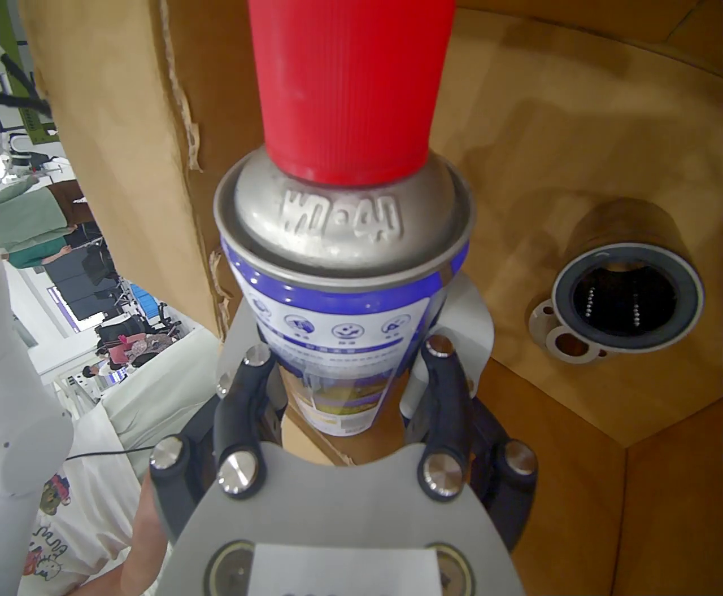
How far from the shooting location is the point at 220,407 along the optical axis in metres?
0.075

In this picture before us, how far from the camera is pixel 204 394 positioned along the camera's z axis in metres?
0.602

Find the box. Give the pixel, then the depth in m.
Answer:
(565, 141), 0.136 m

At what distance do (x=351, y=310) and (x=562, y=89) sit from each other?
0.166 m

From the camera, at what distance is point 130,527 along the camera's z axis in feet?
1.518

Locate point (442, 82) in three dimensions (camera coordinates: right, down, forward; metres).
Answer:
(0.056, -0.129, 0.160)

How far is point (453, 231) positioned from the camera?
0.215ft

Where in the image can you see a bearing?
(624, 299)

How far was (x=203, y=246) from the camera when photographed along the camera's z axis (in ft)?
0.477

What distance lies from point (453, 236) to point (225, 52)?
11.6 centimetres

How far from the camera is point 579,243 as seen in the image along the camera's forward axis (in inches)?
6.03

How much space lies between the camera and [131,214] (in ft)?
0.516

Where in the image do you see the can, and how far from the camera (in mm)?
(345, 304), 60 mm

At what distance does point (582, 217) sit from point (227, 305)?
0.746 feet

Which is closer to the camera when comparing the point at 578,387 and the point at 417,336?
the point at 417,336

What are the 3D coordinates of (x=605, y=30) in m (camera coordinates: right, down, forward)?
(0.116, -0.118, 0.103)

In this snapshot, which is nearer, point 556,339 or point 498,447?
point 498,447

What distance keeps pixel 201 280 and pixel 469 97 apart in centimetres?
19.7

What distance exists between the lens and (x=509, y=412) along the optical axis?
198mm

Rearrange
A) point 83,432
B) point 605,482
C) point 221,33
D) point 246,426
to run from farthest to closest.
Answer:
point 83,432, point 605,482, point 221,33, point 246,426
